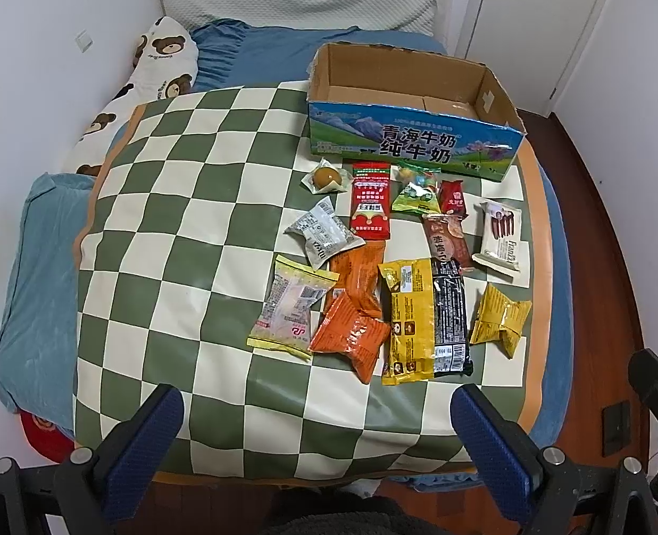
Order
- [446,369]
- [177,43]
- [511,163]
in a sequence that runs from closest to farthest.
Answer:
[446,369]
[511,163]
[177,43]

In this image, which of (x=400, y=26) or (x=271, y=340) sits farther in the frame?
(x=400, y=26)

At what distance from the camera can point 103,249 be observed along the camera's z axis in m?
0.399

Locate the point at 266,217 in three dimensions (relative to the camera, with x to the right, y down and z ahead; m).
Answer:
(-0.079, -0.064, 0.411)

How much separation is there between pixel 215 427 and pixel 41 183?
830 mm

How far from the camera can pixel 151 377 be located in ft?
1.152

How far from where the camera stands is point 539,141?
5.626 ft

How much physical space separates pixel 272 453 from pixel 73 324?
0.514 meters

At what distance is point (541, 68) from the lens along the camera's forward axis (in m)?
1.517

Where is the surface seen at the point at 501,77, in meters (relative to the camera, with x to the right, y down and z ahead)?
(1.133, -1.247, 1.659)

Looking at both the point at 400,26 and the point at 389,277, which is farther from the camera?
the point at 400,26

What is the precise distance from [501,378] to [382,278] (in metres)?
0.201

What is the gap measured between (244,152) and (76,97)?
0.895 m

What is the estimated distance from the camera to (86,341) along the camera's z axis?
372 millimetres

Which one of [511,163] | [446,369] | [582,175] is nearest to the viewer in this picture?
[446,369]

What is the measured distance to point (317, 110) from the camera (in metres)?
0.396

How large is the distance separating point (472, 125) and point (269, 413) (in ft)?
1.475

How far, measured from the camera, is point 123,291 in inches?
14.92

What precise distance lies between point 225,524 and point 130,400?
920mm

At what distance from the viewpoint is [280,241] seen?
0.399 m

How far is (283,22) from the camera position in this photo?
129.1 centimetres

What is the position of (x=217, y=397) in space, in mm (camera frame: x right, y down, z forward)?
(-131, 153, 352)

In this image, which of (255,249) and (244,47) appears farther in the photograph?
(244,47)
